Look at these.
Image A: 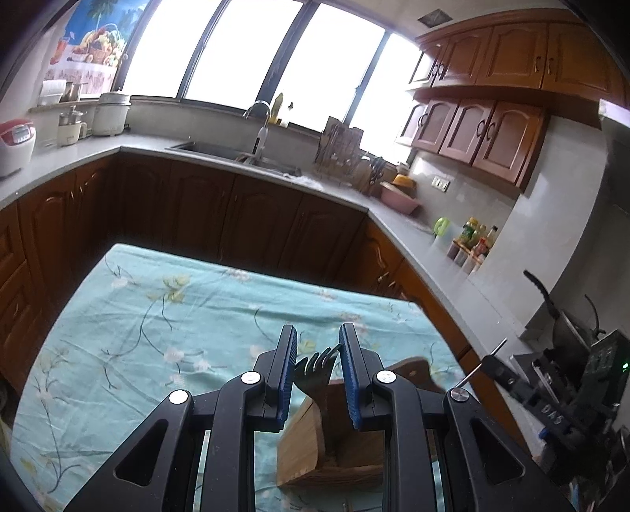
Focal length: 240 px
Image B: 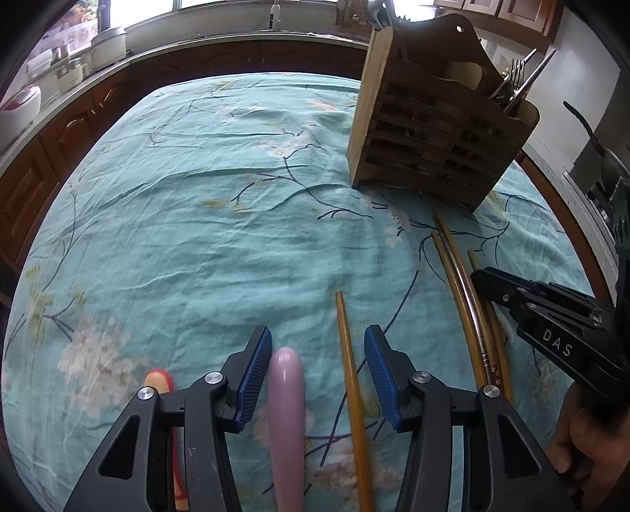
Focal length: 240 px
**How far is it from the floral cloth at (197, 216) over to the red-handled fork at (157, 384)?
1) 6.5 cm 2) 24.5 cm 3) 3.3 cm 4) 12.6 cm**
4)

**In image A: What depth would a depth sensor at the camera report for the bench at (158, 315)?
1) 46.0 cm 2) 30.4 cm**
2)

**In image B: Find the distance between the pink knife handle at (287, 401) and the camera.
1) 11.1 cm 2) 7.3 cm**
1)

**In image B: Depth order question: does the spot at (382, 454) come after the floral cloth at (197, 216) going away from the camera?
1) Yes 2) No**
2)

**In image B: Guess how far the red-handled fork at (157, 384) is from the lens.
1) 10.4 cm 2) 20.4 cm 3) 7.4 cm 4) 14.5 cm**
1)

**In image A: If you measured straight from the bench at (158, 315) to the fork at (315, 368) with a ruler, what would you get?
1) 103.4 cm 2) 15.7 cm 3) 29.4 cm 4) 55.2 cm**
3)

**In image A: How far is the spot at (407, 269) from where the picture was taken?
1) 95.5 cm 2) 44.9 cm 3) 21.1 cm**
1)

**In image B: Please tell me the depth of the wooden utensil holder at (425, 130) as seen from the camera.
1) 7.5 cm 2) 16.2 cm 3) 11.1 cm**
2)

